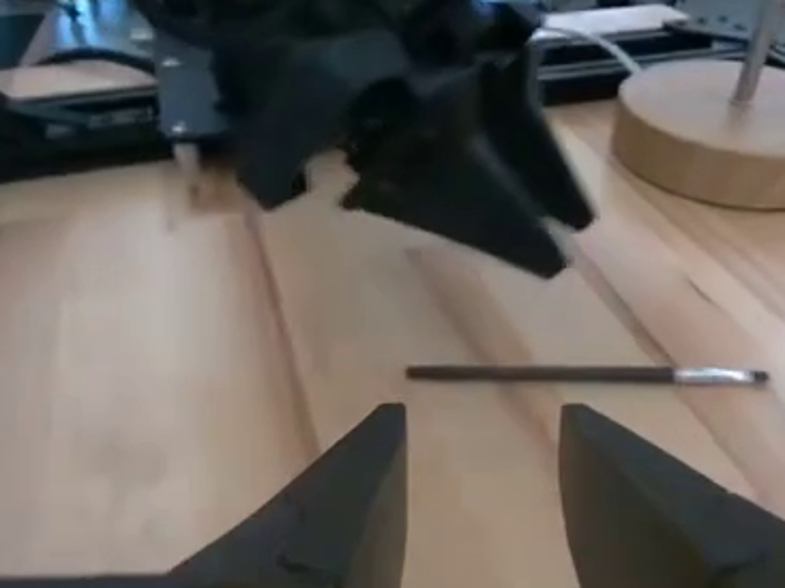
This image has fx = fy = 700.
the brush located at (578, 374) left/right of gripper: Right.
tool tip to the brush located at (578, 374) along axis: 6.1 in.
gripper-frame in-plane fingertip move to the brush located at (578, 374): Right 2.0 in / down 2.5 in.
